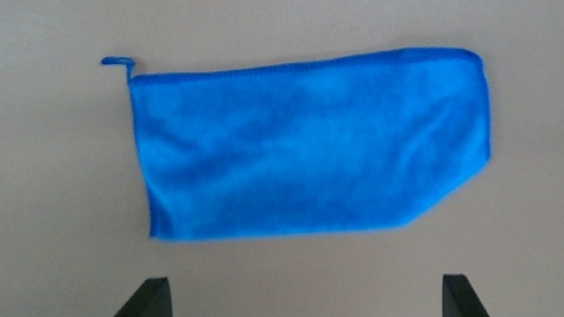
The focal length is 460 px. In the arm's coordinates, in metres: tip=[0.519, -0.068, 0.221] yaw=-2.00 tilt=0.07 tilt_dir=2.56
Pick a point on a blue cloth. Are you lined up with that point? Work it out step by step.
Blue cloth: at (354, 141)
Spot straight below the gripper: (325, 138)
Offset right in the picture ≈ 0.025 m
Offset up in the picture ≈ -0.004 m
Picture right, in the arm's axes = (cos(yaw), sin(yaw)) = (cos(-2.00), sin(-2.00)) = (-0.416, -0.909)
Picture up, in the arm's axes = (-sin(yaw), cos(yaw)) = (0.909, -0.416)
Move = offset right × picture right + offset up × picture up = 0.025 × (-0.416, -0.909) + (-0.004) × (0.909, -0.416) = (-0.014, -0.021) m
New position = tip + move = (0.519, -0.068) + (-0.014, -0.021) = (0.505, -0.089) m
Length of the move = √((-0.014)² + (-0.021)²) = 0.025 m
Lined up (within 0.02 m)? 0.025 ≥ 0.02, so no
